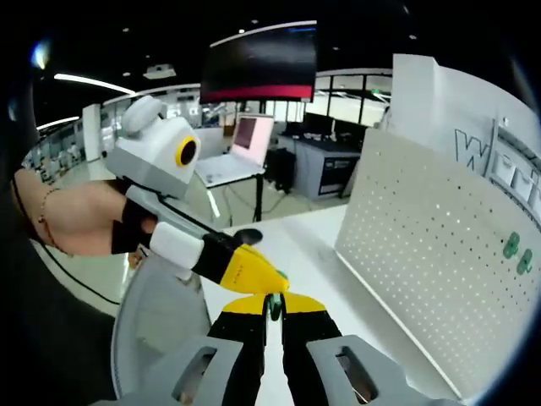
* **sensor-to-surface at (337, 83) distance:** 3.37m
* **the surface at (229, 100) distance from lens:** 0.67m
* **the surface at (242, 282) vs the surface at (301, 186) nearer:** the surface at (242, 282)
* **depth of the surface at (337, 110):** 3.66m
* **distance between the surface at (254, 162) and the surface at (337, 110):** 3.97m
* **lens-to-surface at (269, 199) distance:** 2.49m
